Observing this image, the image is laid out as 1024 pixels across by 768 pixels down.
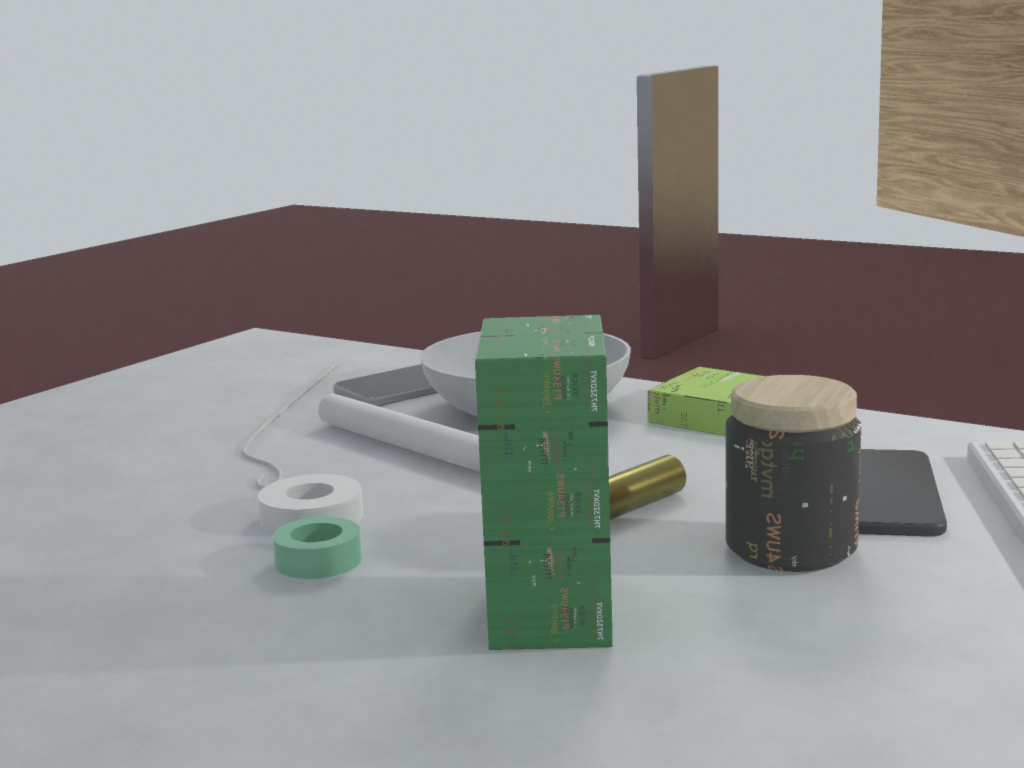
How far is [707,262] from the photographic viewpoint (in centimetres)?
416.5

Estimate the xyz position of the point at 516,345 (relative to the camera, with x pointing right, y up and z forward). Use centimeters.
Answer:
(0.2, 2.0, 71.6)

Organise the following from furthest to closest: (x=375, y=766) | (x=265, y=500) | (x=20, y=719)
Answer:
(x=265, y=500) → (x=20, y=719) → (x=375, y=766)

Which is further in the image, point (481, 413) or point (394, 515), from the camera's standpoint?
point (394, 515)

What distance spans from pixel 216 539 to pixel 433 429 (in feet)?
0.642

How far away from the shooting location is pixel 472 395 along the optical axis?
3.531 feet

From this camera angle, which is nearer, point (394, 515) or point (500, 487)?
point (500, 487)

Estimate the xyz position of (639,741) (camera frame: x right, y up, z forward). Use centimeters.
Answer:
(5.8, -16.3, 64.0)

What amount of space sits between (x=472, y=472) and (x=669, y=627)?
28.7 centimetres

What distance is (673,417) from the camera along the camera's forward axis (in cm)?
109.0

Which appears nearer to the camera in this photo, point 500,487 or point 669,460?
point 500,487

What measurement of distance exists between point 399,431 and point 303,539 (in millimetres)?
197

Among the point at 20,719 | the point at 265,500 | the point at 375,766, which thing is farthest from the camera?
the point at 265,500

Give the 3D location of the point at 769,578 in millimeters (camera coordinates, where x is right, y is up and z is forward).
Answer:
(148, -112, 809)

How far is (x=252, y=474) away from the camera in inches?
40.29

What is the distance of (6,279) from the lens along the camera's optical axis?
18.225 feet

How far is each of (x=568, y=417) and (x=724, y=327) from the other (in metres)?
3.666

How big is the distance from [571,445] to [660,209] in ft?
10.648

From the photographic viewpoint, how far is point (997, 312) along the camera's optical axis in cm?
435.4

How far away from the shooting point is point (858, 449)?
2.663ft

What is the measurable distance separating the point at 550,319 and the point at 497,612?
0.161m

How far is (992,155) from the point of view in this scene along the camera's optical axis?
5671mm

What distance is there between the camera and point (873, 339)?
4092 millimetres
